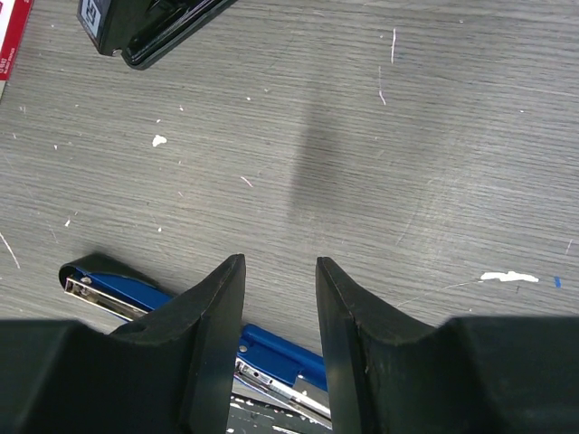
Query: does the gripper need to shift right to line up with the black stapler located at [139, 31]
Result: No.
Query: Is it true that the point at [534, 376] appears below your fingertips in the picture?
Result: Yes.
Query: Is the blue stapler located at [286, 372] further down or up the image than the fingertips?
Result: Down.
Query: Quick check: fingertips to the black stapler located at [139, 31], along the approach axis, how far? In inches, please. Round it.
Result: Approximately 5in.
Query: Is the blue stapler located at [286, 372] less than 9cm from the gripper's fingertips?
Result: No.
